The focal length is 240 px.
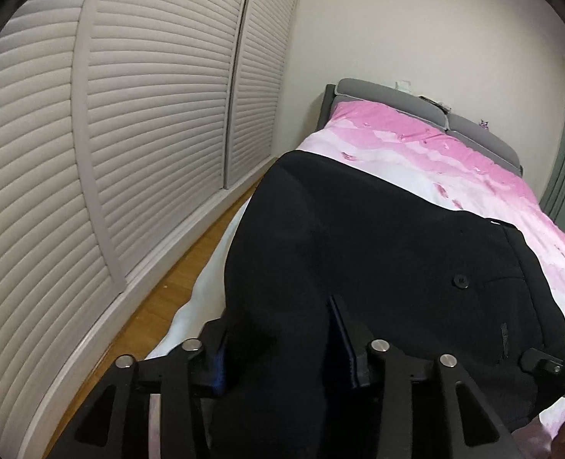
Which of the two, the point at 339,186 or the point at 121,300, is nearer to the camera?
the point at 339,186

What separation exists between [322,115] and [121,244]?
1.492 metres

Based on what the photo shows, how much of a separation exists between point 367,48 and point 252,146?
1.309m

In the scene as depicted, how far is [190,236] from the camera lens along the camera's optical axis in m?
1.061

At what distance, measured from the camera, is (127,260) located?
69.6 cm

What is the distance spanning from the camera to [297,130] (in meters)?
1.976

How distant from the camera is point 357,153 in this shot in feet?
1.914

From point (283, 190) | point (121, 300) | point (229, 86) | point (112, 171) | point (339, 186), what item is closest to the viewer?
point (283, 190)

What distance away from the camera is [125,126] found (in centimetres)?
53.3

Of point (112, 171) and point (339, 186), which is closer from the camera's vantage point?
point (339, 186)

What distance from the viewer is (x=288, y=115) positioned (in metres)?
1.928

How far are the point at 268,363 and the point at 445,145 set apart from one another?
1.413 meters

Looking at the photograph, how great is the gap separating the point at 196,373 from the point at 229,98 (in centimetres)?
129.0

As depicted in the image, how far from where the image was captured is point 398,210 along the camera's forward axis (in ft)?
0.592

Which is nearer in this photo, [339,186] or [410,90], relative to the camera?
[339,186]

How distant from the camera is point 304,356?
2.95 inches

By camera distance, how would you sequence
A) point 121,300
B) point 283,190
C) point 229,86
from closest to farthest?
point 283,190 → point 121,300 → point 229,86

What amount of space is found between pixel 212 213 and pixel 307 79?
1432 millimetres

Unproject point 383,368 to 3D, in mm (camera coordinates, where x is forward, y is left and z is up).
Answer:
(61, -33, -44)

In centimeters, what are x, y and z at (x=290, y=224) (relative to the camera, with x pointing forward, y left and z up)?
(13.0, -0.4, 0.3)

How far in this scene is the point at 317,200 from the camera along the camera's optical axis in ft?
0.570

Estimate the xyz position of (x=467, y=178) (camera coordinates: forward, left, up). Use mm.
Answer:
(658, -674, 197)

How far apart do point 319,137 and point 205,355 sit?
0.657 m
